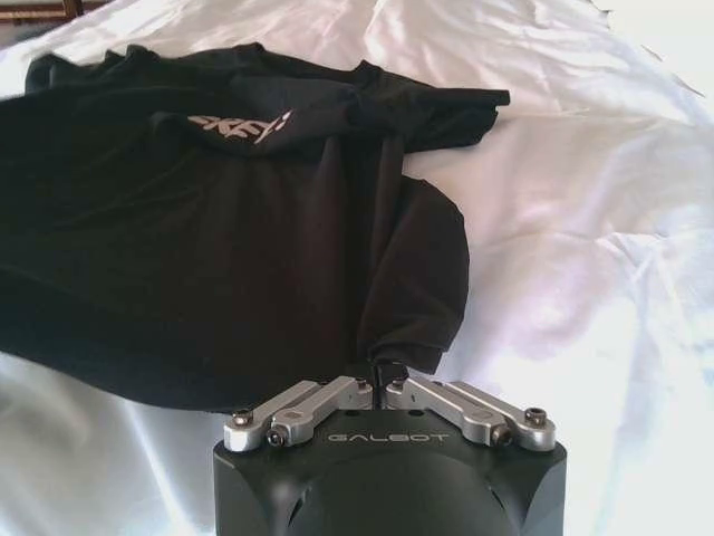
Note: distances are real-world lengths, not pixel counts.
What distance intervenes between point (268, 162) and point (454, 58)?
0.371 meters

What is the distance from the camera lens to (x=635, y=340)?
25.4 centimetres

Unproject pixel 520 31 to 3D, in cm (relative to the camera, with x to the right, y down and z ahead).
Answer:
(26.5, -37.7, 68.1)

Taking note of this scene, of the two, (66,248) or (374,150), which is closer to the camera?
(66,248)

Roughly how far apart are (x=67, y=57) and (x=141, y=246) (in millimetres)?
578

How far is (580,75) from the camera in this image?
539mm

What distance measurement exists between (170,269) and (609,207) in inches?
12.96

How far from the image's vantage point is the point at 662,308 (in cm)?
26.5

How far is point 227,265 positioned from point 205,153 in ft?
0.470

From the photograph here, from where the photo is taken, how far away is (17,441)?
0.802 feet

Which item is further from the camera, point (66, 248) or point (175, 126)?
point (175, 126)

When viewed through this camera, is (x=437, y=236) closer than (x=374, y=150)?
Yes

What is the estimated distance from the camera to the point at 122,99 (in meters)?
0.433

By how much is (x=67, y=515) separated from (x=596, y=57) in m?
0.711

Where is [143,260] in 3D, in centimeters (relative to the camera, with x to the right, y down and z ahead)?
(-14.9, -0.8, 31.1)

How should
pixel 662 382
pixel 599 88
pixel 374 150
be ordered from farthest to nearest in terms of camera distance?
pixel 599 88
pixel 374 150
pixel 662 382

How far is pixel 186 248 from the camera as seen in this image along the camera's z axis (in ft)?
1.054

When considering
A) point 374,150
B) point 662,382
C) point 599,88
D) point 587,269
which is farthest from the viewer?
point 599,88

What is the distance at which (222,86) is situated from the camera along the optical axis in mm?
465

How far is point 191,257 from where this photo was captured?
31.6 cm

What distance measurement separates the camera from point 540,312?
0.277 m

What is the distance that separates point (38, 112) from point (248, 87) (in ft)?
0.641

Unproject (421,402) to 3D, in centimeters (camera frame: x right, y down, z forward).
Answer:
(2.5, 4.8, 16.0)
